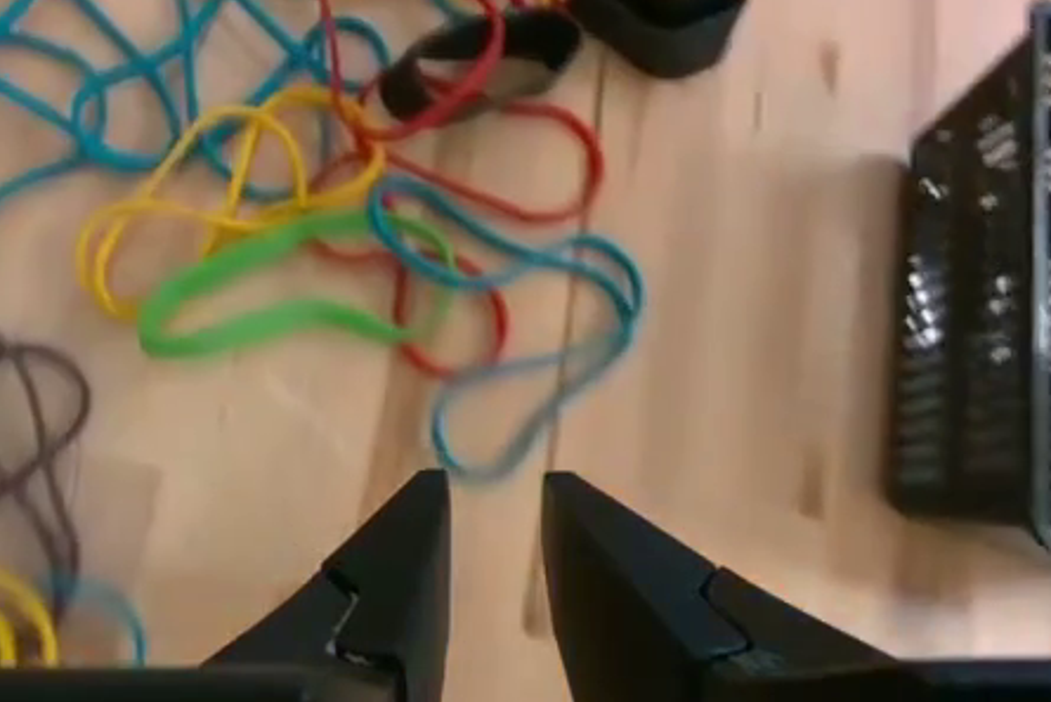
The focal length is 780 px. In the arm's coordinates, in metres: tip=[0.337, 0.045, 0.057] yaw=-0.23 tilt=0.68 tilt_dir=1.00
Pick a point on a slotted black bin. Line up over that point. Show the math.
Slotted black bin: pixel (997, 289)
Where the gripper would land: (400, 544)
Error right in the image: about 0.149 m
Error up in the image: about 0.066 m
Image right, in the arm's axes = (cos(yaw), sin(yaw)) = (cos(-0.23), sin(-0.23)) = (0.974, -0.228)
Image up, in the arm's axes = (-sin(yaw), cos(yaw)) = (0.228, 0.974)
Move = error right * image right + error up * image up = 0.149 * (0.974, -0.228) + 0.066 * (0.228, 0.974) = (0.160, 0.030) m
Target = tip + move = (0.337, 0.045) + (0.160, 0.030) = (0.497, 0.075) m
Distance to move = sqrt(0.160^2 + 0.030^2) = 0.163 m
Lined up already (within 0.02 m)? 0.163 >= 0.02, so no
